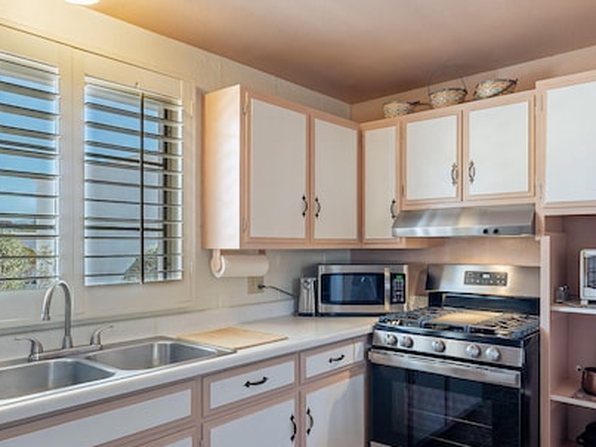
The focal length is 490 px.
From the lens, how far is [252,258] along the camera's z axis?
268 centimetres

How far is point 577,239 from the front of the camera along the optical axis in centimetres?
240

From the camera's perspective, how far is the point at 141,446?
1.68m

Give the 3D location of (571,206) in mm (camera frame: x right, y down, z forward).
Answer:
(1263, -80, 2133)

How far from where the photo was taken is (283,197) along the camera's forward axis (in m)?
2.60

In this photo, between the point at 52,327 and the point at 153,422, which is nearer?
the point at 153,422

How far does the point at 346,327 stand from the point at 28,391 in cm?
136

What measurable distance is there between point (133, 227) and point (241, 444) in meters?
1.08

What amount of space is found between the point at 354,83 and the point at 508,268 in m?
1.48

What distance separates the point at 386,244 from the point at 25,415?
6.53 ft

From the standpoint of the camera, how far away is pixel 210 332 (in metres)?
2.50

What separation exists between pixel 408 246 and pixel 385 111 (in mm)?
843

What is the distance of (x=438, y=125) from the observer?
2678mm

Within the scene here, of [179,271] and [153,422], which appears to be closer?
[153,422]

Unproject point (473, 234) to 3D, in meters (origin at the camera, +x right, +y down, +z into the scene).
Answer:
(0.90, 0.06, 2.42)

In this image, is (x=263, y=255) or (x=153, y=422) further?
(x=263, y=255)

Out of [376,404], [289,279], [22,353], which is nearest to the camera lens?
[22,353]

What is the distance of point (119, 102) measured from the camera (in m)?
2.36

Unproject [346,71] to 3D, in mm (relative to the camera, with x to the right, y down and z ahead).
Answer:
(296, -888, 2915)

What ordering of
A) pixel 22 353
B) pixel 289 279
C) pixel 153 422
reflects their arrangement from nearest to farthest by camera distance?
1. pixel 153 422
2. pixel 22 353
3. pixel 289 279

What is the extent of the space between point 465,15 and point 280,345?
1.68 m

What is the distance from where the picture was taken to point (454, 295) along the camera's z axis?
2829 mm

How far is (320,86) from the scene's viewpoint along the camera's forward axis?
10.5 ft
